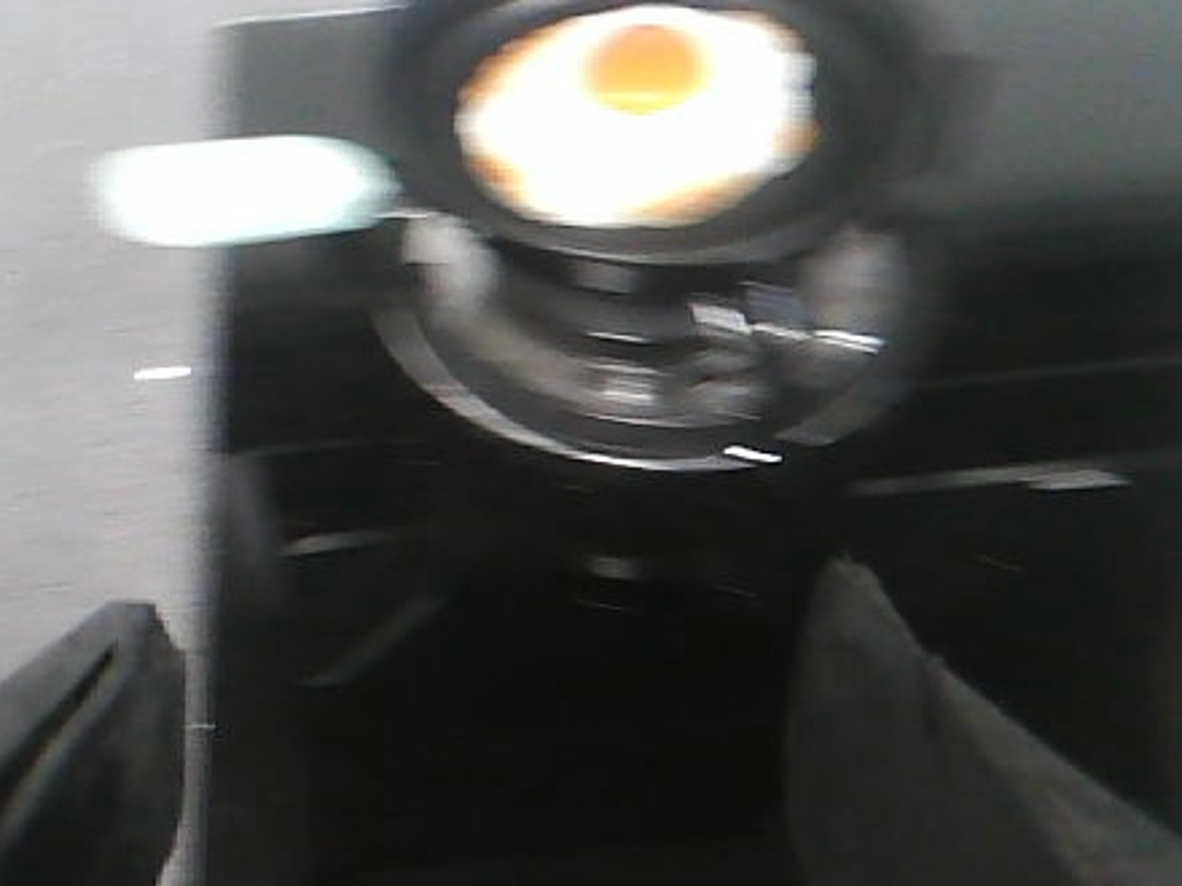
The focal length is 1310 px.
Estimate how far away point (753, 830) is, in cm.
31.4
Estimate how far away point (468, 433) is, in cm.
39.7
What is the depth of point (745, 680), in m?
0.339
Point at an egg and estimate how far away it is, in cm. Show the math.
Position in the image: (648, 114)
Opposite edges: (458, 116), (812, 116)
Apparent size = 812 - 458 = 354 px
Actual size: about 10.3 cm
Depth = focal length * actual size / apparent size = 1310 * 10.3 / 354 = 38.1 cm
